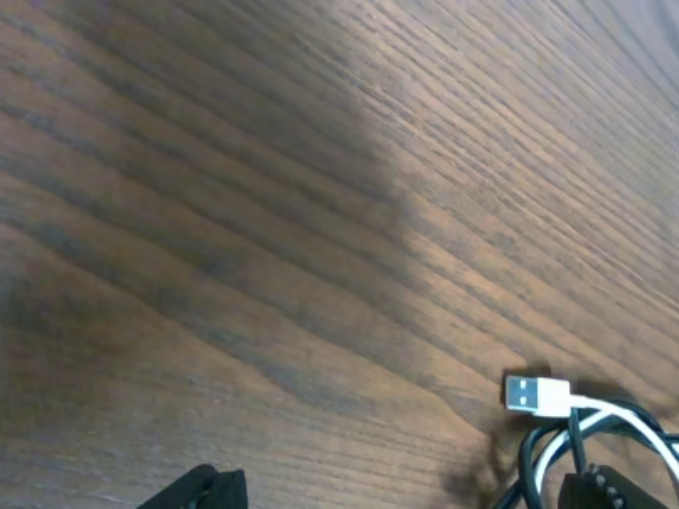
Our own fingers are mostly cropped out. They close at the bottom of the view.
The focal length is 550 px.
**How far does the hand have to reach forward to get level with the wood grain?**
3.3 inches.

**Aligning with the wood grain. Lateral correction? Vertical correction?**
Left: 1.8 inches, up: 1.0 inches.

